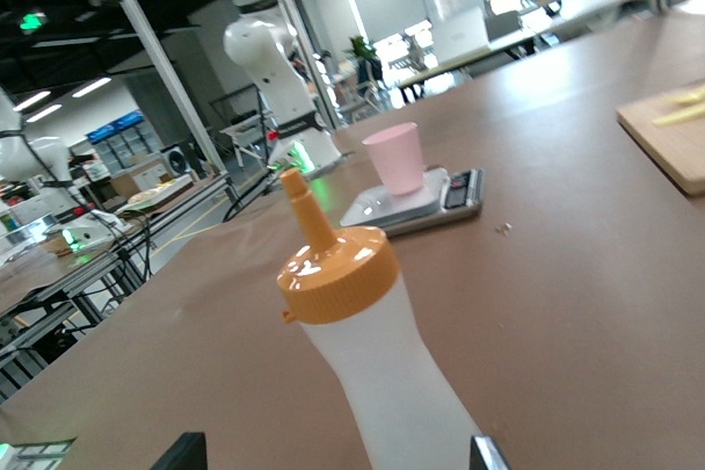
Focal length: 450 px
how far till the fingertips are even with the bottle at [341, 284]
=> 2.2cm
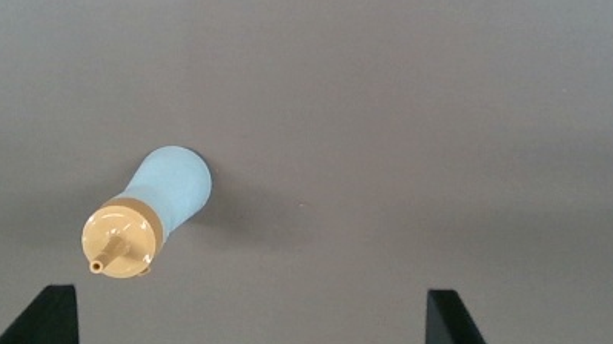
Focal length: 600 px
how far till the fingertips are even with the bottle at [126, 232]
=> 23.9cm
